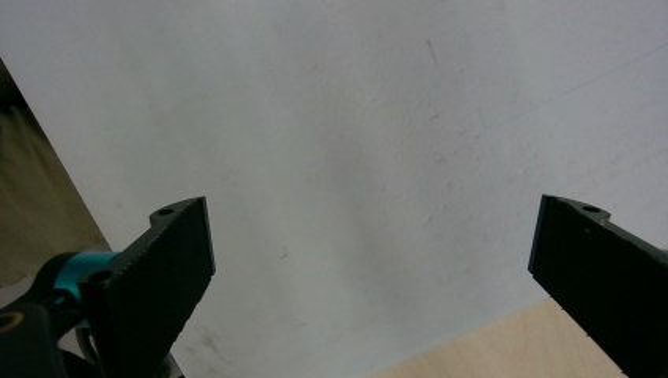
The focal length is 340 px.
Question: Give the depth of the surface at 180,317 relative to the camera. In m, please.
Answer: 0.082 m

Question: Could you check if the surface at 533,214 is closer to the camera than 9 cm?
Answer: No

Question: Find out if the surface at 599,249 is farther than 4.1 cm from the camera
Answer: Yes

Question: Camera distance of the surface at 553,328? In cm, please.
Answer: 25.2 cm

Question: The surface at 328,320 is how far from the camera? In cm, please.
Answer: 22.7 cm

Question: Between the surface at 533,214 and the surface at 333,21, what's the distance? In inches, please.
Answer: 6.9 in

